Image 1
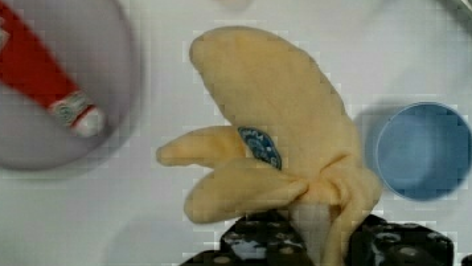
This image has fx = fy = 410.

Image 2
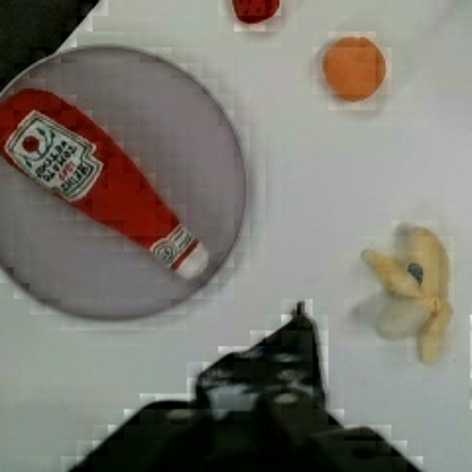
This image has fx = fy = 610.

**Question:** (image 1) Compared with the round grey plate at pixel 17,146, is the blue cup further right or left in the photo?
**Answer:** right

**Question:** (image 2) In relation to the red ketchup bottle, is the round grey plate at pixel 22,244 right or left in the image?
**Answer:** left

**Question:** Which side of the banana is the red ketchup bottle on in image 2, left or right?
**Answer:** left

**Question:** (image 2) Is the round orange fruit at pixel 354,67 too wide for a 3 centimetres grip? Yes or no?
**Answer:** yes

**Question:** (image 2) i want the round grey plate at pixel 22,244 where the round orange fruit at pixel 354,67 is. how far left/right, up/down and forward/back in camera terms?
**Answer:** 31.4 centimetres to the right; 16.8 centimetres up; 0.2 centimetres forward

